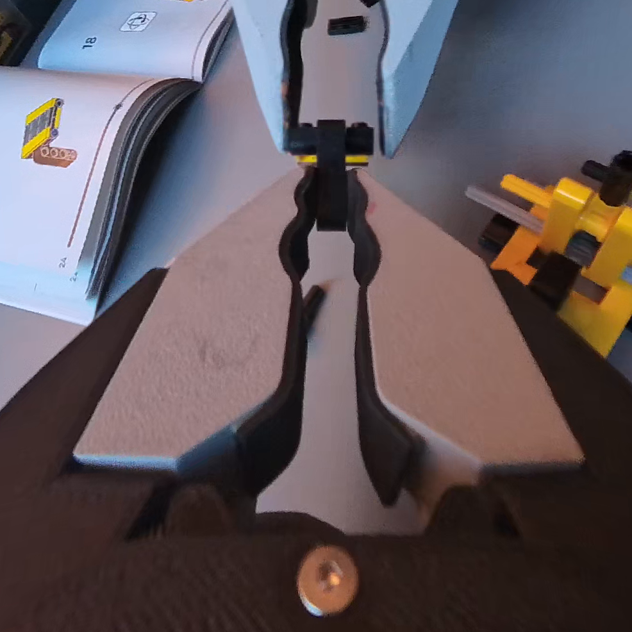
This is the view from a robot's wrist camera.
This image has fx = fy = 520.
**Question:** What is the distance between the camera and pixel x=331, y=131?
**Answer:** 5.3 in.

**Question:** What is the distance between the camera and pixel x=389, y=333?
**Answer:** 3.3 in.

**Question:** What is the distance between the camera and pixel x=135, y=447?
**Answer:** 2.8 in.

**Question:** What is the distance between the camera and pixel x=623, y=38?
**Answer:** 7.1 in.

